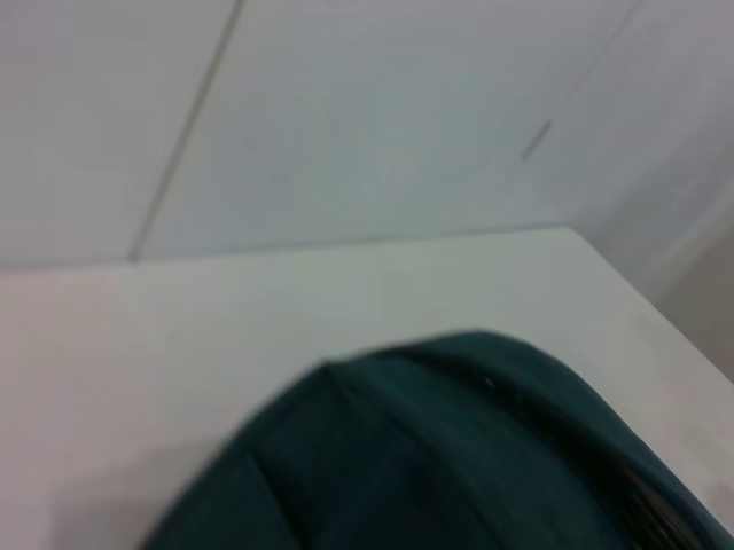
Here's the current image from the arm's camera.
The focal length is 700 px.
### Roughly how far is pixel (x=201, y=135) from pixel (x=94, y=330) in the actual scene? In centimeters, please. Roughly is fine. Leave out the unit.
13

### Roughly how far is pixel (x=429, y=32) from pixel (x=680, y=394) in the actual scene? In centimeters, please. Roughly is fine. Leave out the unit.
49

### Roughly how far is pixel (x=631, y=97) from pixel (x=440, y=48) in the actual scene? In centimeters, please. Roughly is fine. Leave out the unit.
32

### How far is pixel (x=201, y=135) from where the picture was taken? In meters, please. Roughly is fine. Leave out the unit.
0.41

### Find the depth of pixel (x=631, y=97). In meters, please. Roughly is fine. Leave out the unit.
0.70

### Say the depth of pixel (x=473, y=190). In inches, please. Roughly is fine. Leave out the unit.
26

